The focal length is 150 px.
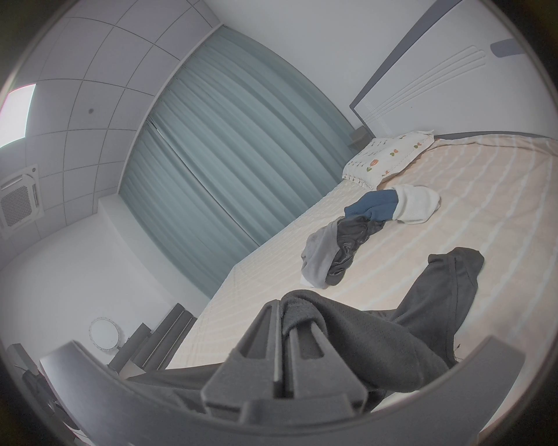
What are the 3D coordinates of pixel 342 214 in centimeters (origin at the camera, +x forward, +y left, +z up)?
(71.8, -32.0, 4.4)

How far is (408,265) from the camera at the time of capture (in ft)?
0.882

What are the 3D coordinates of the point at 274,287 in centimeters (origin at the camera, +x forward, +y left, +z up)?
(65.6, 1.8, -29.1)

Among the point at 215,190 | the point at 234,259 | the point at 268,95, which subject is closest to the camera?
the point at 268,95

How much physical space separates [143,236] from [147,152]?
1474mm

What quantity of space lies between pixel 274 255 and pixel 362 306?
0.751 metres

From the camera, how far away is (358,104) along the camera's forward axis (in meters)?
0.857

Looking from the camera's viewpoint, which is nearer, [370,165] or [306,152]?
[370,165]

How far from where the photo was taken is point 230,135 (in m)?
1.484

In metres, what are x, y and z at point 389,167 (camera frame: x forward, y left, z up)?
(0.576, -0.517, 0.259)

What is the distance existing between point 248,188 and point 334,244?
140.7 centimetres

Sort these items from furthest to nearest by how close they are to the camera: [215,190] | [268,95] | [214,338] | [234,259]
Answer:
1. [234,259]
2. [215,190]
3. [268,95]
4. [214,338]

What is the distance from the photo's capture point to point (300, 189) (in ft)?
5.235

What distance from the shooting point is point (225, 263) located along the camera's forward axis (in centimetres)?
211.4

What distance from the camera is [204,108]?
4.574ft

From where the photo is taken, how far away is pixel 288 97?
128.0 cm

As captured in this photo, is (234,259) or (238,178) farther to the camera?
(234,259)

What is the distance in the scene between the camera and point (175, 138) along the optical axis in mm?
1558

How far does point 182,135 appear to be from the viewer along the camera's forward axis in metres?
1.537

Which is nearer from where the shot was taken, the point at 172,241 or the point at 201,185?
the point at 201,185

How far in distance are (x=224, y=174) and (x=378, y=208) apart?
1636 mm

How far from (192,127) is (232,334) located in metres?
2.088

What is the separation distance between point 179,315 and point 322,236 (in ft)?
8.891
